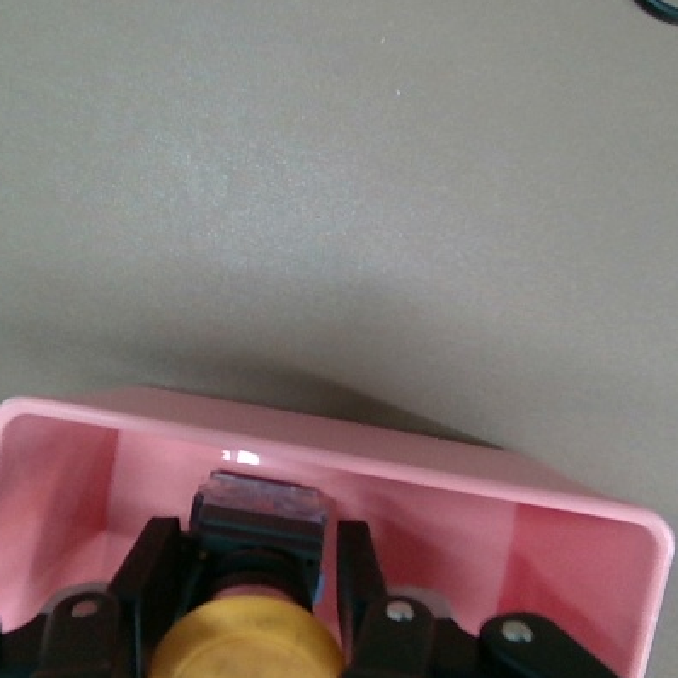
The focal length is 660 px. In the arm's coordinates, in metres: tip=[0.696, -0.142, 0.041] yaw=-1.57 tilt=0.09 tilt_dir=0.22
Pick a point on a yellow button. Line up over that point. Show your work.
Yellow button: pixel (246, 658)
Where the gripper would land: (262, 559)
Error right in the image: about 0.001 m
Error up in the image: about 0.002 m
Image right, in the arm's axes = (cos(yaw), sin(yaw)) = (cos(-1.57), sin(-1.57)) = (0.001, -1.000)
Image up, in the arm's axes = (-sin(yaw), cos(yaw)) = (1.000, 0.001)
Move = error right * image right + error up * image up = 0.001 * (0.001, -1.000) + 0.002 * (1.000, 0.001) = (0.002, -0.001) m
Target = tip + move = (0.696, -0.142) + (0.002, -0.001) = (0.698, -0.143) m
Distance to move = sqrt(0.002^2 + (-0.001)^2) = 0.002 m
Already lined up (within 0.02 m)? 0.002 < 0.02, so yes
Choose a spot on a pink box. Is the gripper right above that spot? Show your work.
Pink box: pixel (481, 525)
Where the gripper would land: (262, 559)
Error right in the image: about 0.065 m
Error up in the image: about -0.007 m, ignoring height (the point only appears above the landing spot because of the viewpoint)
Image right, in the arm's axes = (cos(yaw), sin(yaw)) = (cos(-1.57), sin(-1.57)) = (0.001, -1.000)
Image up, in the arm's axes = (-sin(yaw), cos(yaw)) = (1.000, 0.001)
Move = error right * image right + error up * image up = 0.065 * (0.001, -1.000) + (-0.007) * (1.000, 0.001) = (-0.007, -0.065) m
Target = tip + move = (0.696, -0.142) + (-0.007, -0.065) = (0.689, -0.207) m
Distance to move = sqrt((-0.007)^2 + (-0.065)^2) = 0.065 m
Lined up (within 0.02 m)? 0.065 >= 0.02, so no
